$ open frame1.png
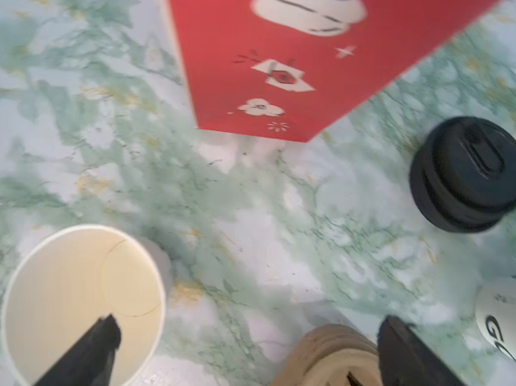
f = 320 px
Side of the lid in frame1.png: right.
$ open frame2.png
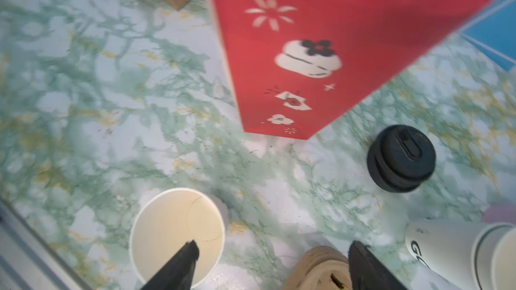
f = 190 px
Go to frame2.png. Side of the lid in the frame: right.
